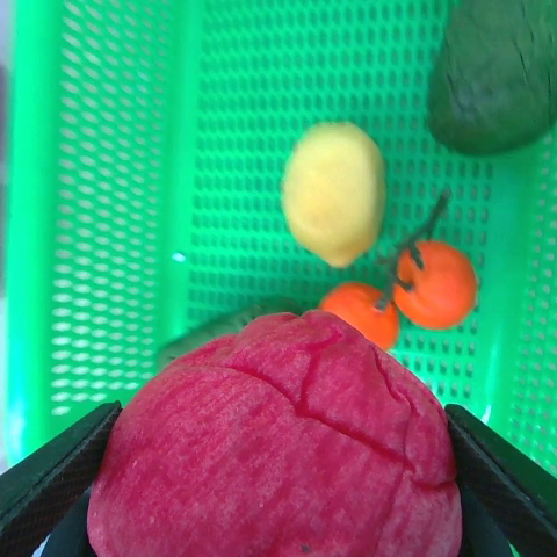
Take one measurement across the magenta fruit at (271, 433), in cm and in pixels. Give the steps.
Real size ≈ 6.5 cm
Edges: (110, 433), (448, 433)
Size in pixels = 448 - 110 = 338 px
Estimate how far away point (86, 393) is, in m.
0.245
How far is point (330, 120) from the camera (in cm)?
25.7
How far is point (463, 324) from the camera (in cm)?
24.2
